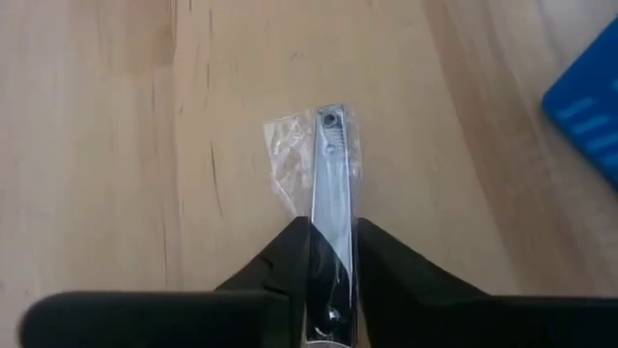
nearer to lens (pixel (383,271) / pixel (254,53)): pixel (383,271)
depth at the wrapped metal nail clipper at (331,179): 9.8 cm
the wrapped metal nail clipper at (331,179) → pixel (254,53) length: 5.6 cm
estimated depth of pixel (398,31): 11.8 cm
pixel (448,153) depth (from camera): 10.7 cm
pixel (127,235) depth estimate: 10.1 cm
